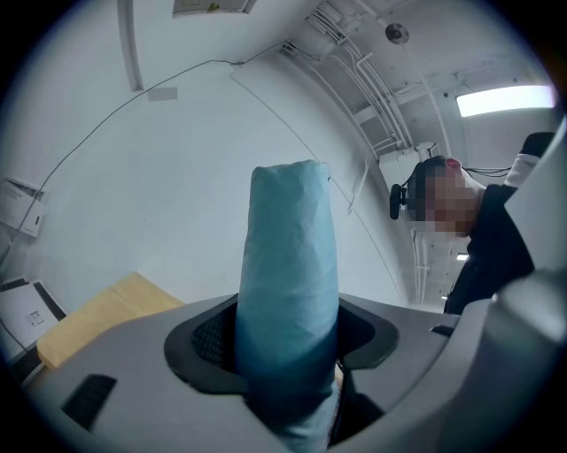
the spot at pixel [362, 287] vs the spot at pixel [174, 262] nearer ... The spot at pixel [174, 262]
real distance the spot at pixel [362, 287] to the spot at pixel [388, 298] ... 152 centimetres
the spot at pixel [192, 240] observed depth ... 61 centimetres
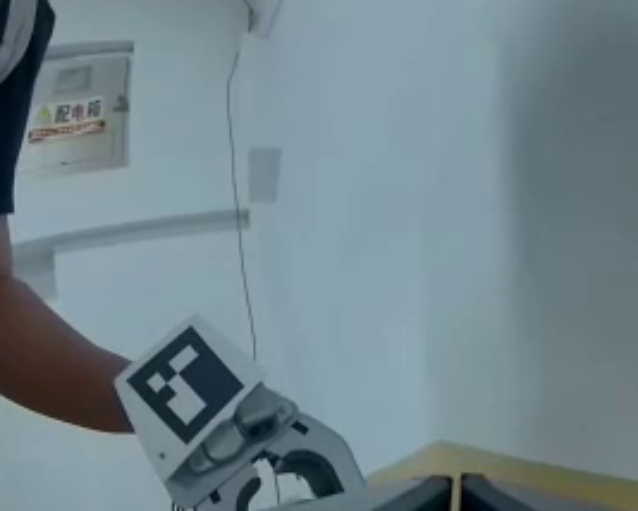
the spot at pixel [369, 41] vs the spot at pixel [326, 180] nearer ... The spot at pixel [369, 41]
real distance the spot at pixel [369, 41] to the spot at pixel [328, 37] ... 21 centimetres
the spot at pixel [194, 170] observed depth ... 128 centimetres
